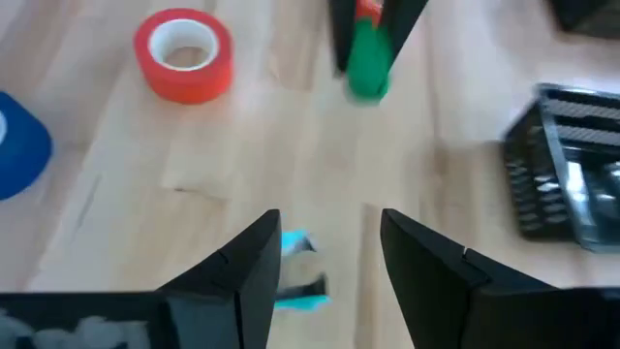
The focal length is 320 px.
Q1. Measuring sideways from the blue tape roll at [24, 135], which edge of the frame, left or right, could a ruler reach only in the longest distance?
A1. Right

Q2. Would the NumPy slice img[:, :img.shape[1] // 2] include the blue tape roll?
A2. Yes

